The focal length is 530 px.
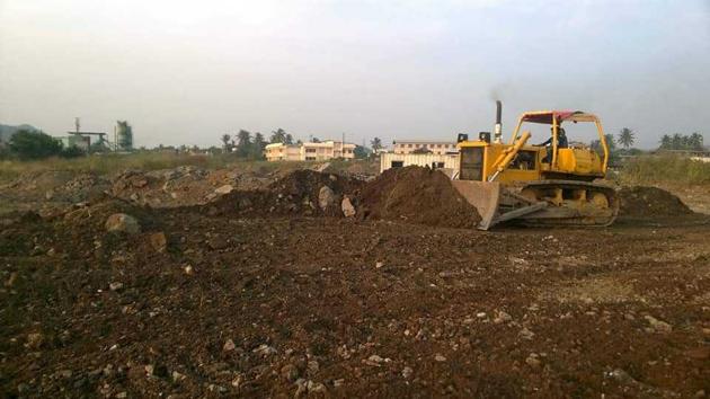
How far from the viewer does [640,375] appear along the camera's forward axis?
3.51 meters

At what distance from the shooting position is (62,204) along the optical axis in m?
16.4

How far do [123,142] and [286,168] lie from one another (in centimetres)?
4213

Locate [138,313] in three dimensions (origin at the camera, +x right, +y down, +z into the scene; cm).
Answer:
(-192, 101, 473)

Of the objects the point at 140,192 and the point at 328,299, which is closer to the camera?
the point at 328,299

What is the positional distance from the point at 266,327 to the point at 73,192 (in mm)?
18666

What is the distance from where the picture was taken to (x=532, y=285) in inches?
229

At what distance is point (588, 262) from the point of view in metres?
7.25

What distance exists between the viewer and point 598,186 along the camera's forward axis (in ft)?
36.9

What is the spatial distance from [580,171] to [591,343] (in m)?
7.58

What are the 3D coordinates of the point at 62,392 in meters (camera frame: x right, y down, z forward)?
(-1.82, 1.20, 3.33)

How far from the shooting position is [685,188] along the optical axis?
82.5 feet

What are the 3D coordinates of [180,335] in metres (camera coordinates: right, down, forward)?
(-1.38, 1.07, 4.23)

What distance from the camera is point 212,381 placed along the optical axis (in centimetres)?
346

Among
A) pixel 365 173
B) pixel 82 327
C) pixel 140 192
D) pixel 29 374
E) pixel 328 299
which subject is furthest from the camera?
pixel 365 173

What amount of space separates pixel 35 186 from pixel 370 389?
77.4ft

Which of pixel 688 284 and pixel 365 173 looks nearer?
pixel 688 284

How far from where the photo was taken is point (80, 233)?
7.45 m

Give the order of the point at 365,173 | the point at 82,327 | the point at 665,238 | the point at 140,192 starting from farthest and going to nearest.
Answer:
1. the point at 365,173
2. the point at 140,192
3. the point at 665,238
4. the point at 82,327

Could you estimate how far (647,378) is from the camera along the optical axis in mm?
3465

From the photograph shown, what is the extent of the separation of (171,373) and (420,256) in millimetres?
4283

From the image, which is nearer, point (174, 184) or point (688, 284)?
point (688, 284)

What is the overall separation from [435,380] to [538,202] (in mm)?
7787
